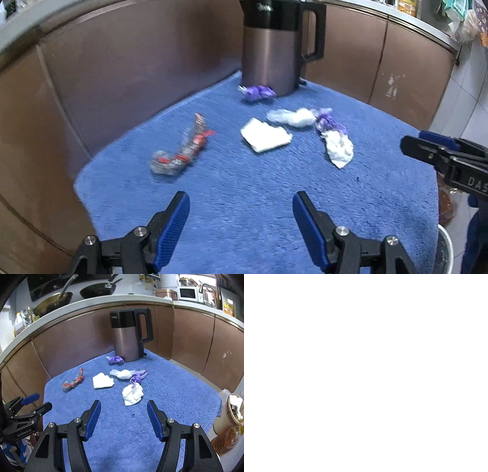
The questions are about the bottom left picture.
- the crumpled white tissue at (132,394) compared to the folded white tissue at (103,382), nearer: the crumpled white tissue
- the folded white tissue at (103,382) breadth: 78 mm
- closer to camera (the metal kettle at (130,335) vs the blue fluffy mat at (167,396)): the blue fluffy mat
